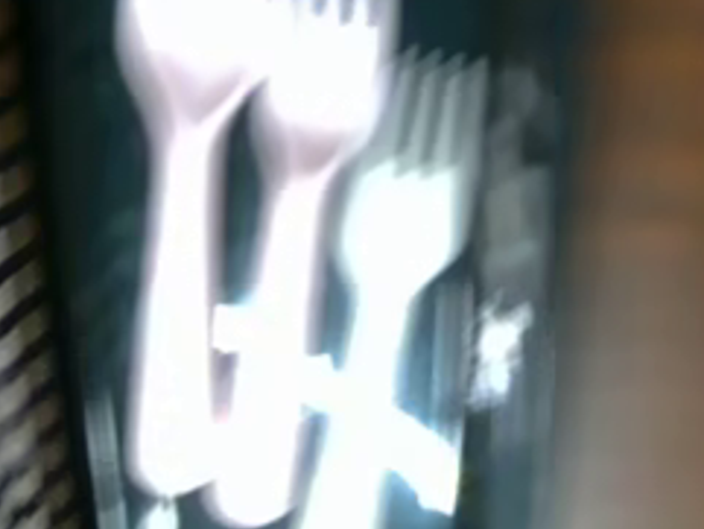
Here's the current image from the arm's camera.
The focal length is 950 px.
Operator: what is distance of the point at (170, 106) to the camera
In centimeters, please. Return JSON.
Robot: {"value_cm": 21.7}
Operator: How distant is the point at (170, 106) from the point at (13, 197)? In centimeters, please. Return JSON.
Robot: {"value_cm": 4.1}
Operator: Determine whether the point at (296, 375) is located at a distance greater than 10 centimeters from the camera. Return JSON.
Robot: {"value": true}
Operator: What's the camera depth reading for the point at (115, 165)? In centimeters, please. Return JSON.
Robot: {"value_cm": 22.7}
